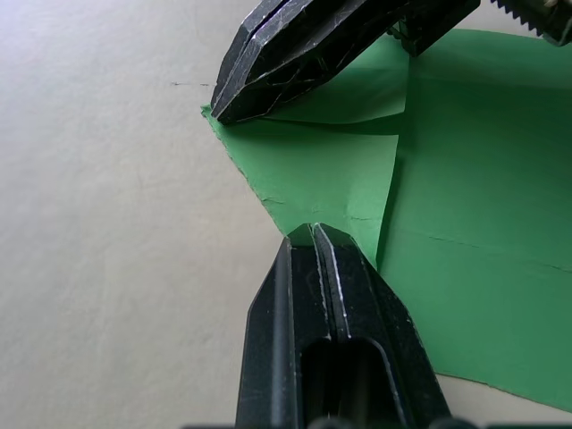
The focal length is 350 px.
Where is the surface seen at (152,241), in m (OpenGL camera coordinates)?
(-0.041, -0.009, -0.108)

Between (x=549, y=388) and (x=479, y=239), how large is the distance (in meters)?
0.041

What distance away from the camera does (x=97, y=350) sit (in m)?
0.092

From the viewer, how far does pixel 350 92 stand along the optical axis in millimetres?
132

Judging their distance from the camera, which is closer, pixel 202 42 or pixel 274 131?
pixel 274 131

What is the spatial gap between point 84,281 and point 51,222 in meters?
0.025

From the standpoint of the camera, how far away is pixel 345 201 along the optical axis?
11.2 cm

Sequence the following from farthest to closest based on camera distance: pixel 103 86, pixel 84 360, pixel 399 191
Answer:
pixel 103 86
pixel 399 191
pixel 84 360

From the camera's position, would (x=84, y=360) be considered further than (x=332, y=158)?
No

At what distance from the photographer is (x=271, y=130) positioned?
127 millimetres

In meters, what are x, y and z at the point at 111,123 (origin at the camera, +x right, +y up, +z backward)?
(-0.066, 0.034, -0.131)

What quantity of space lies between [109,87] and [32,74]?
33 mm

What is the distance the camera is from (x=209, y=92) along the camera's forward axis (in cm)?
13.8

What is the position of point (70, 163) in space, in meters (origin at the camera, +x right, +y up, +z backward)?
(-0.076, 0.018, -0.122)

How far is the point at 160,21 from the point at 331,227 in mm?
137

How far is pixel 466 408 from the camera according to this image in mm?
83

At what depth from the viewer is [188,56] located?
0.489 feet

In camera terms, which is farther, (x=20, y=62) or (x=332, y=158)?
(x=20, y=62)

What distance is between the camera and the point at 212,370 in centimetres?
9.1

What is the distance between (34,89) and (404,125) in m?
0.144

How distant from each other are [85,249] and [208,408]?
5.9cm

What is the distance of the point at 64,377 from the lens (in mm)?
89

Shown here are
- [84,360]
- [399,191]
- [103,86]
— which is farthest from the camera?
[103,86]
